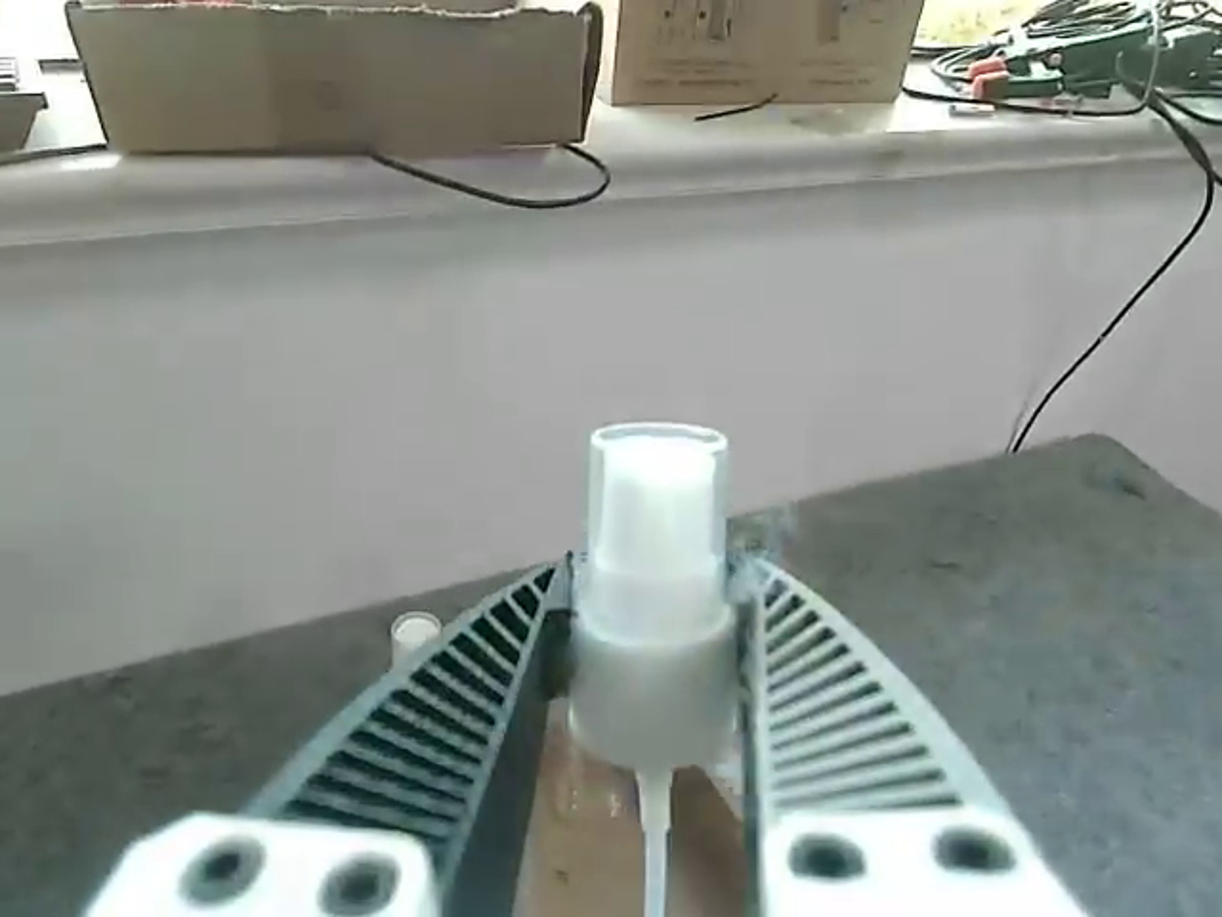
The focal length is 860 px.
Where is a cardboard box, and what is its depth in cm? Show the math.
Position in the image: (188, 77)
Edge pixels: (86, 77), (592, 83)
Apparent size = √((592 − 86)² + (83 − 77)²) = 506 px
Actual size ≈ 18.7 cm
Distance = focal length × actual size ÷ apparent size = 860 × 18.7 ÷ 506 = 31.8 cm
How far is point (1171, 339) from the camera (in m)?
0.740
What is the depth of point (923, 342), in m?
0.615
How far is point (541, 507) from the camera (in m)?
0.534
